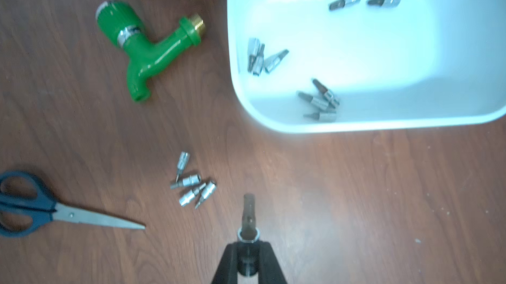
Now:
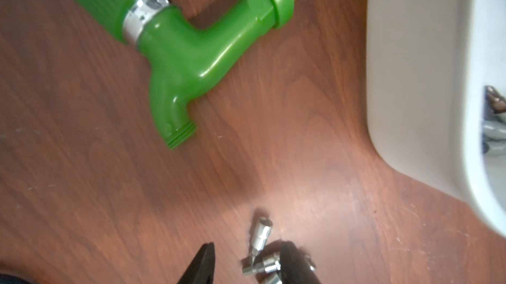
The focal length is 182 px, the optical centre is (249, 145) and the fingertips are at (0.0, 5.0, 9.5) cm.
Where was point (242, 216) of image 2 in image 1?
[174, 150]
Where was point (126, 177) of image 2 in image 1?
[110, 121]
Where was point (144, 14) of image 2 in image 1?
[126, 35]
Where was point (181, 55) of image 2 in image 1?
[142, 54]
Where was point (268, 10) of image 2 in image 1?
[184, 36]
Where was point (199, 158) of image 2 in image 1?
[152, 112]
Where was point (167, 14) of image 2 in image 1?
[137, 36]
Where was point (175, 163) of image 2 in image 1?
[138, 115]
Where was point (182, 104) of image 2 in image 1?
[143, 78]
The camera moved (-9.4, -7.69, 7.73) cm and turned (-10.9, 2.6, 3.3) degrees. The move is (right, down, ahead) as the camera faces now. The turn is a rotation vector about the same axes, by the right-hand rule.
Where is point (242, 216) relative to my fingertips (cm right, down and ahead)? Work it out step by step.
In image 1: (174, 150)
Lens distortion: small
Without the rotation = (174, 150) rotated by (10.9, -2.6, -3.3) degrees = (163, 120)
Parallax in y = 120 - 216 = -96 px
Pixels from centre = 120 - 145 = -25 px
Depth = (focal length * move down - pixels from centre * move ahead) / parallax = (182 * (-7.69) - (-25) * 7.73) / (-96) = (-1399.58 - (-193.25)) / (-96) = -1206.33 / (-96) = 12.6 cm
Right of the camera ~ -0.5 cm
Down from the camera ~ 4.6 cm
Offset = (right, down, depth) - fingertips = (-0.5, 4.6, 12.6) - (0.0, 5.0, 9.5) = (-0.5, -0.4, 3.1) cm
Between the fingers? no
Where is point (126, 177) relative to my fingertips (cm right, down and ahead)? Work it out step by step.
In image 1: (110, 121)
Lens distortion: small
Without the rotation = (110, 121) rotated by (10.9, -2.6, -3.3) degrees = (88, 92)
Parallax in y = 92 - 177 = -85 px
Pixels from centre = 92 - 145 = -53 px
Depth = (focal length * move down - pixels from centre * move ahead) / parallax = (182 * (-7.69) - (-53) * 7.73) / (-85) = (-1399.58 - (-409.69)) / (-85) = -989.89 / (-85) = 11.6 cm
Right of the camera = (x - centre x) * depth / focal length = (126 - 249) * 11.6 / 182 = -7.8 cm
Down from the camera = (y - centre y) * depth / focal length = (177 - 145) * 11.6 / 182 = 2.0 cm
Offset = (right, down, depth) - fingertips = (-7.8, 2.0, 11.6) - (0.0, 5.0, 9.5) = (-7.8, -3.0, 2.1) cm
Between the fingers? no
